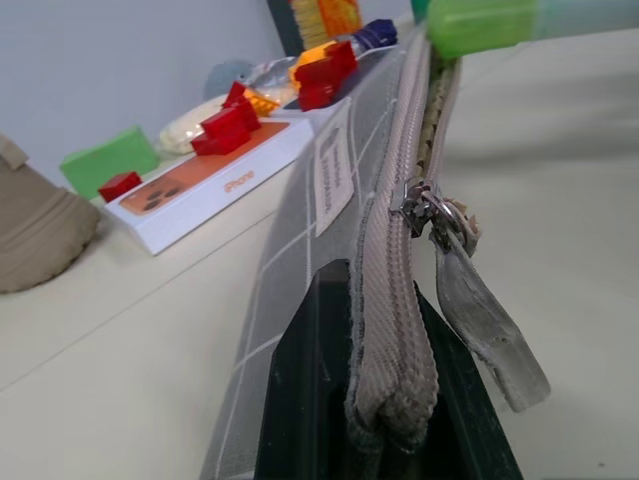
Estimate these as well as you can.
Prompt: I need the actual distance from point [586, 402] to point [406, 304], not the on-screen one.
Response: 0.085 m

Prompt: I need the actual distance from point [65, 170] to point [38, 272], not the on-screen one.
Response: 0.180 m

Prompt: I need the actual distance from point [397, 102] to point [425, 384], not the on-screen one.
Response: 0.080 m

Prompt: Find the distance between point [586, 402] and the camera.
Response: 0.111 m

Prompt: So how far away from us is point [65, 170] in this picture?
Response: 0.452 m

